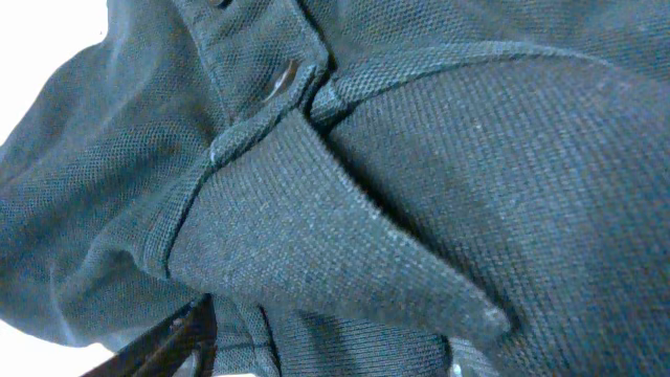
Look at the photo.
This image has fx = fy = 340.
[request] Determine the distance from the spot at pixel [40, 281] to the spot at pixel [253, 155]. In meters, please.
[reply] 0.108 m
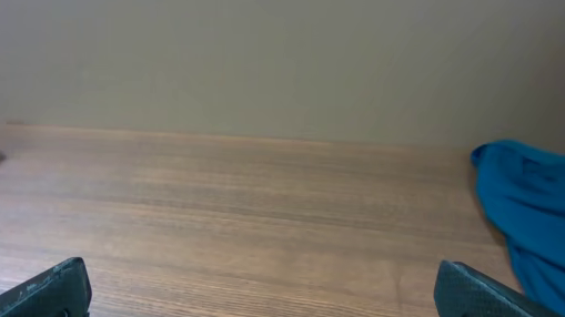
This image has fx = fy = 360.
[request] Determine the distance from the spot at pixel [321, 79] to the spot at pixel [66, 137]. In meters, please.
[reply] 0.472 m
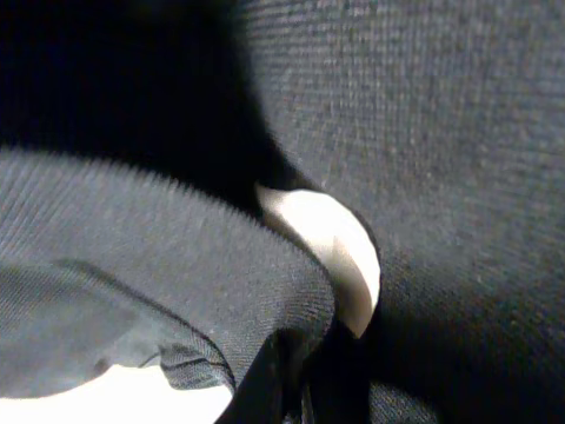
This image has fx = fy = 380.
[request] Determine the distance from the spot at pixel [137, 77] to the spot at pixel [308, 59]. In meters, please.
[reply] 0.050 m
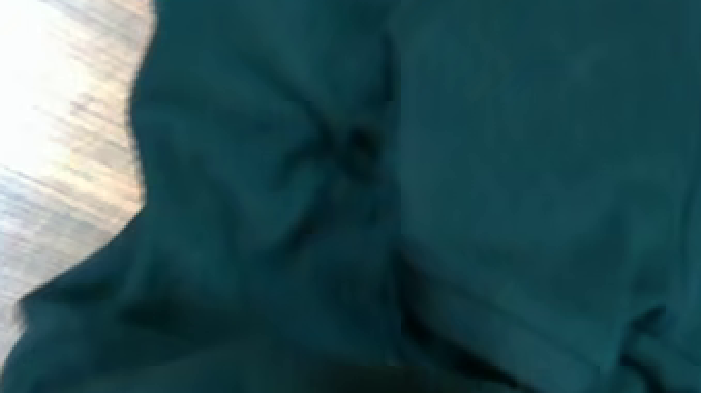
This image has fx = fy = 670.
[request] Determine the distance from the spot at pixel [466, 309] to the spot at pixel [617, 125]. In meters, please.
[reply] 0.071 m
